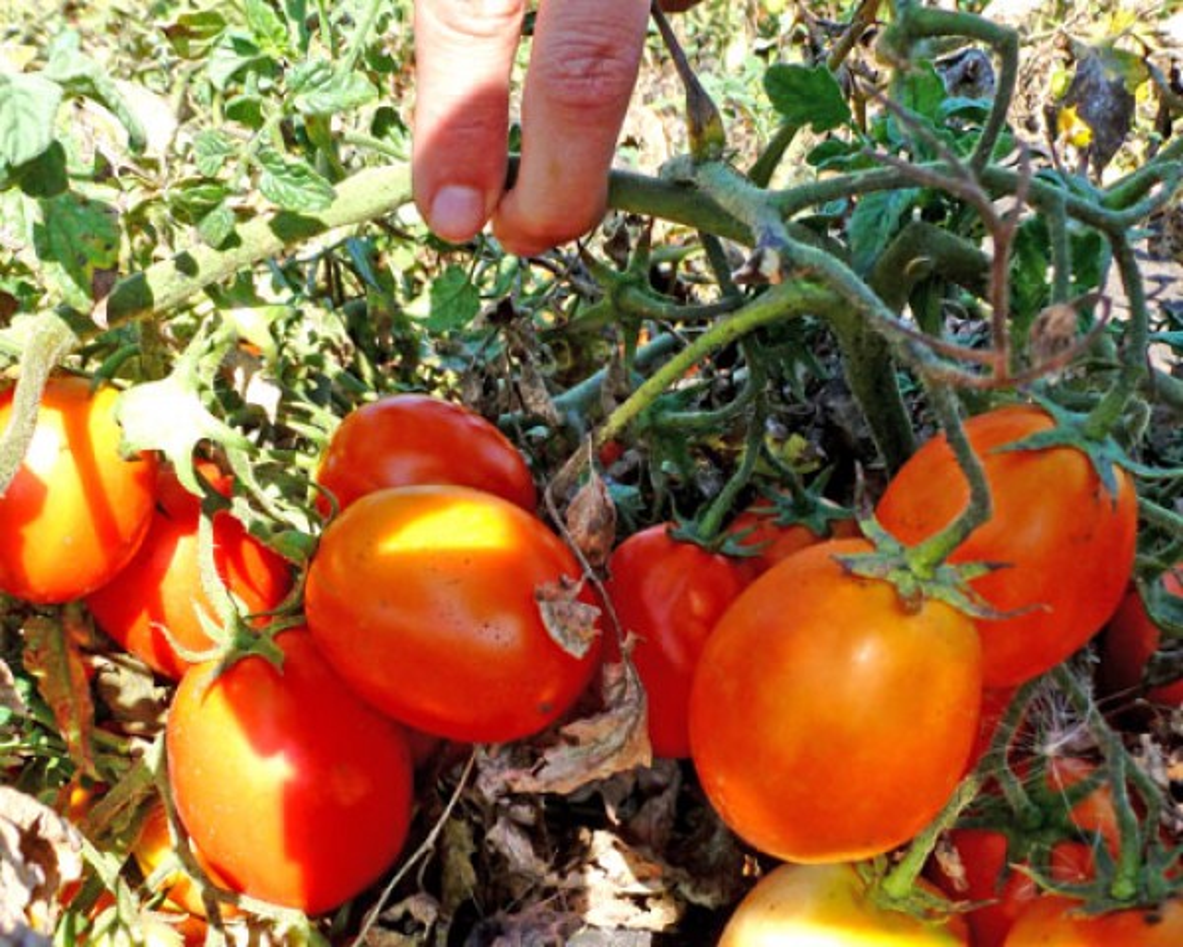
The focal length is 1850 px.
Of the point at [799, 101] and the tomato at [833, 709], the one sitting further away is the point at [799, 101].
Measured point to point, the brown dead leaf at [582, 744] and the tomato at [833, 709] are 6.3cm apart.
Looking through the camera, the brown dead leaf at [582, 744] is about 36.6cm away.
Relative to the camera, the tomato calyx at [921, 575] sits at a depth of 32.3cm.
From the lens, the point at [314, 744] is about 38.3cm away.
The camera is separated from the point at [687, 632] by 38.3cm.
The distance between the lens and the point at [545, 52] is 39.2cm.
